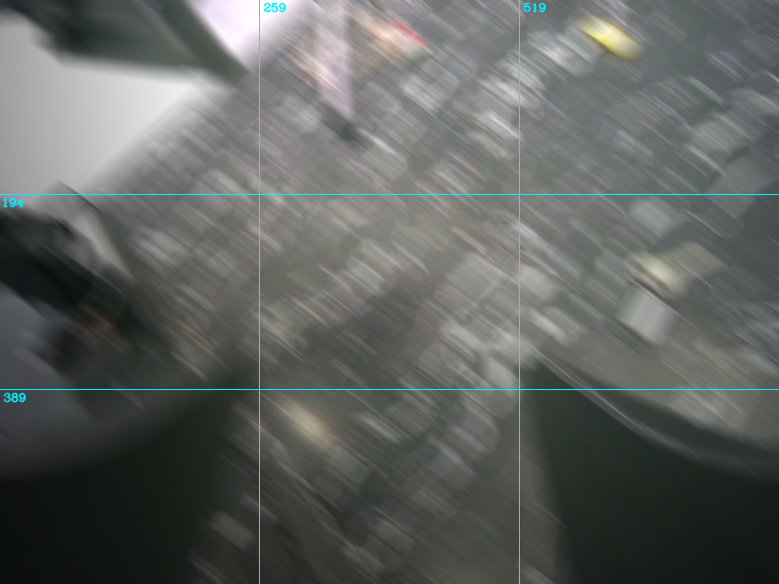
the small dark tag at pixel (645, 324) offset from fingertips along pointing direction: 5 in
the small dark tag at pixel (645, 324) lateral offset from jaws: Right: 7 in
